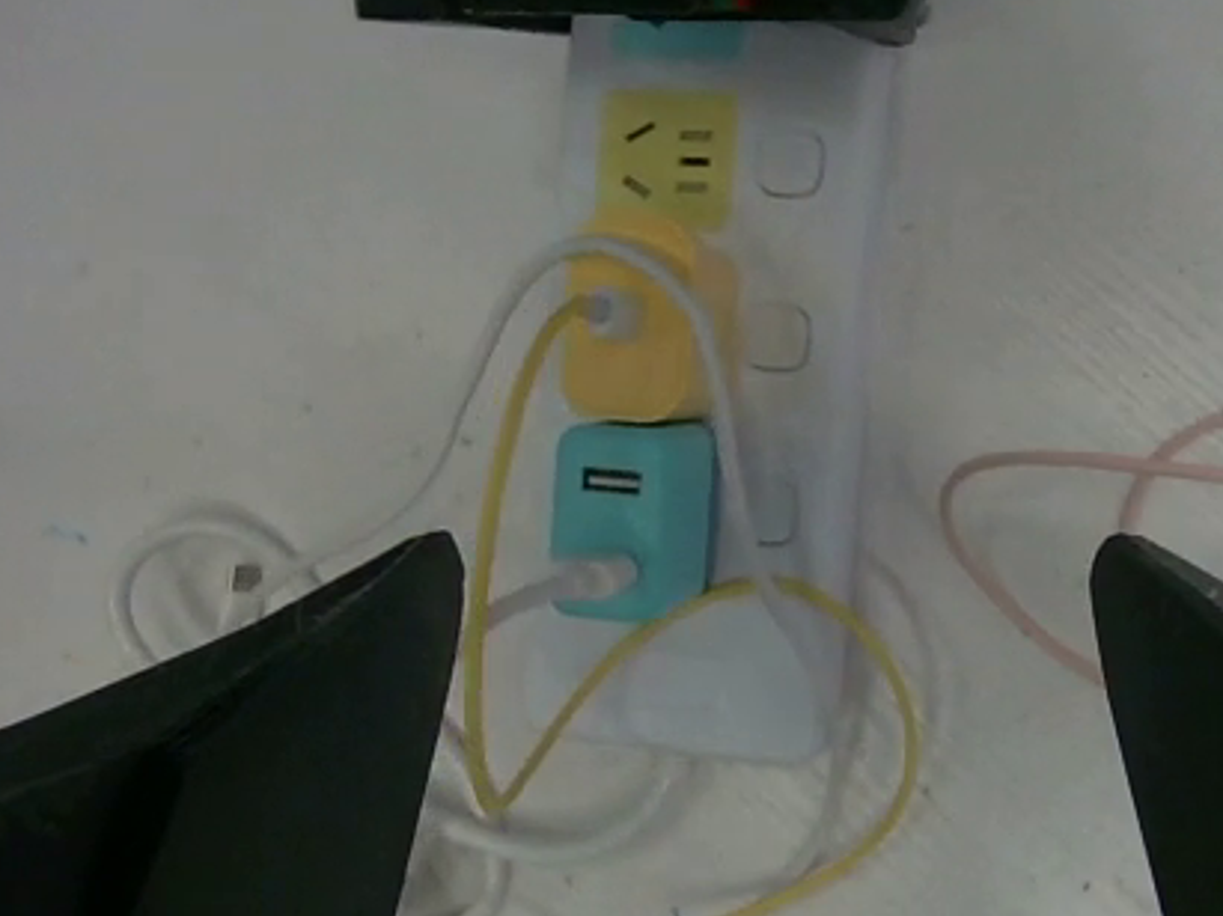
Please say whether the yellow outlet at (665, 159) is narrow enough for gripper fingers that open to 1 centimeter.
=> nope
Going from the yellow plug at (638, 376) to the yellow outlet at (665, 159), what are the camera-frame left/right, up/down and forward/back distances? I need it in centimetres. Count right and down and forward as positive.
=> +0.1, -5.4, +4.2
